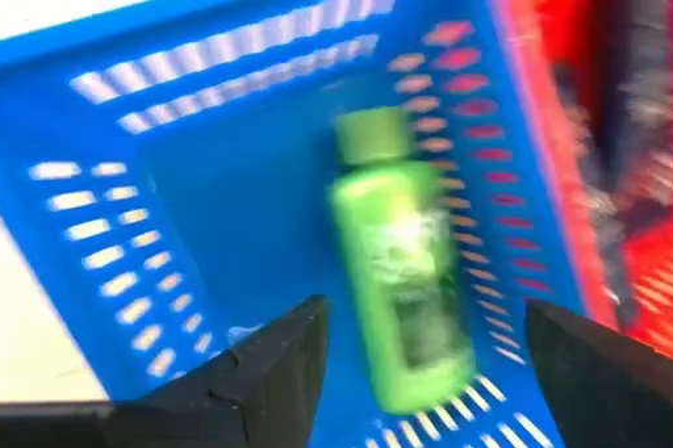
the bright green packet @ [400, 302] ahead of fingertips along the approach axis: 2 cm
